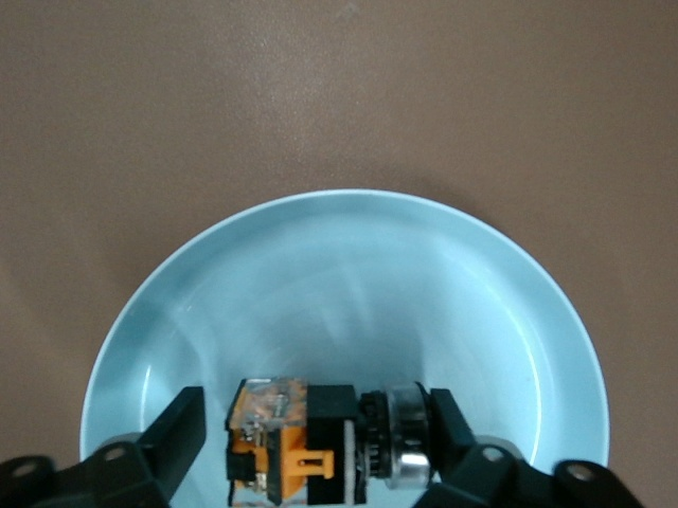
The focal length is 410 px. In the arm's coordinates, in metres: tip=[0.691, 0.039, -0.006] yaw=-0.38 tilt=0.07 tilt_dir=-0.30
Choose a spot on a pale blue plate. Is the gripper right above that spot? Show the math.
Pale blue plate: pixel (339, 275)
Where the gripper would land: (316, 413)
Offset right in the picture ~ 0.010 m
Offset up in the picture ~ 0.056 m
Picture right, in the arm's axes = (cos(yaw), sin(yaw)) = (cos(-0.38), sin(-0.38)) = (0.929, -0.371)
Picture up, in the arm's axes = (-sin(yaw), cos(yaw)) = (0.371, 0.929)
Move = offset right * picture right + offset up * picture up = 0.010 * (0.929, -0.371) + 0.056 * (0.371, 0.929) = (0.030, 0.048) m
Goal = tip + move = (0.691, 0.039) + (0.030, 0.048) = (0.721, 0.087) m
Length of the move = sqrt(0.030**2 + 0.048**2) = 0.057 m
Lined up (within 0.02 m)? 0.057 >= 0.02, so no
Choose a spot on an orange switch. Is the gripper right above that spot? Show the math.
Orange switch: pixel (307, 445)
Where the gripper would land: (316, 413)
Offset right in the picture ~ -0.002 m
Offset up in the picture ~ 0.006 m, after correcting for the viewing angle (in raw pixels, the point is below the landing spot)
Picture right, in the arm's axes = (cos(yaw), sin(yaw)) = (cos(-0.38), sin(-0.38)) = (0.929, -0.371)
Picture up, in the arm's axes = (-sin(yaw), cos(yaw)) = (0.371, 0.929)
Move = offset right * picture right + offset up * picture up = -0.002 * (0.929, -0.371) + 0.006 * (0.371, 0.929) = (0.000, 0.006) m
Goal = tip + move = (0.691, 0.039) + (0.000, 0.006) = (0.691, 0.045) m
Length of the move = sqrt(0.000**2 + 0.006**2) = 0.006 m
Lined up (within 0.02 m)? 0.006 < 0.02, so yes
